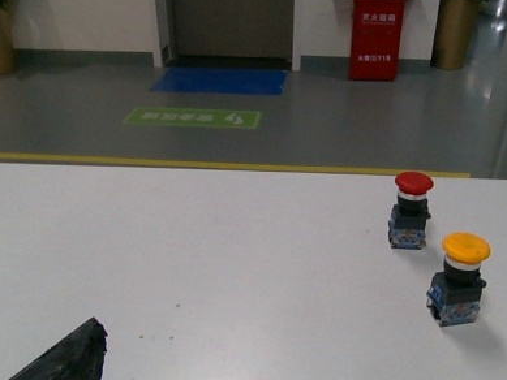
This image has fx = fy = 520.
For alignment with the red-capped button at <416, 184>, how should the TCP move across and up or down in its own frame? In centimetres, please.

right by 13.4, down by 15.6

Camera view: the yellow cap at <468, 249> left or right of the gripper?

right

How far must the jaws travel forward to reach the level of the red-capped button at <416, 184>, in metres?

0.384

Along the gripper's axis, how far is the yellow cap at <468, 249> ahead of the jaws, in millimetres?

268

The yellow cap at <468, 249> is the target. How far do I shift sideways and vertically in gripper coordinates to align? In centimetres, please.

right by 14.8, down by 15.6

